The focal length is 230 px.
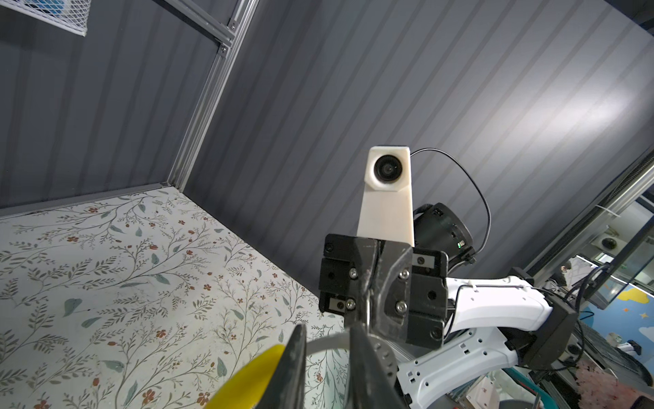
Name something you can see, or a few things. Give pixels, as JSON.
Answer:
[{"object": "grey band", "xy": [325, 345]}]

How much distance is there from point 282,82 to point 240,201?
0.369 m

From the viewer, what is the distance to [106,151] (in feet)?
1.754

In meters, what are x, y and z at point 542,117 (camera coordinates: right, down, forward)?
(0.512, -0.195, 0.544)

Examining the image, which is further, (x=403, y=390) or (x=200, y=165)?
(x=200, y=165)

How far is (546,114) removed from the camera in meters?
0.541

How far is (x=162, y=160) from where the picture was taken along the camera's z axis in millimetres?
695

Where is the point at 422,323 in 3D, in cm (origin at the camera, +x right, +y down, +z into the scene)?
(7.1, 8.3, 17.1)

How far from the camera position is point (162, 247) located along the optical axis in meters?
0.537

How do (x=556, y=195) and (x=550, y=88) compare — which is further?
(x=556, y=195)

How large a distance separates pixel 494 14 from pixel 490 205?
0.418m

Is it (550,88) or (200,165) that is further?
(200,165)

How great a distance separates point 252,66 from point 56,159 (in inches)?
18.95

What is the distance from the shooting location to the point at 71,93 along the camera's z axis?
421 millimetres

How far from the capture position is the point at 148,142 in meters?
0.619

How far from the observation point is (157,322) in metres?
0.411

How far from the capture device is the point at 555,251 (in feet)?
1.912

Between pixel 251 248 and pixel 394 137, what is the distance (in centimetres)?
51.9
